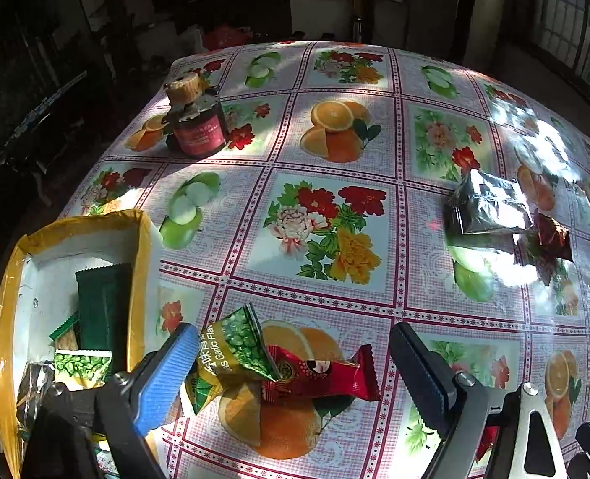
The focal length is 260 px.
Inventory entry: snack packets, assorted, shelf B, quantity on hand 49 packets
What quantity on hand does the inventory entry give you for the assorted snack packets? The entry lists 49 packets on hand.
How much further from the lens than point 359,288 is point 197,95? Around 1.2 inches deeper.
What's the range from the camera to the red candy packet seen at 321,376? About 4.8 inches from the camera.
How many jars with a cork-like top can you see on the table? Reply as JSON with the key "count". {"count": 1}
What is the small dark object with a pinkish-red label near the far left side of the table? A small jar
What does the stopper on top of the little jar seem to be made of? The stopper seems to be made of cork.
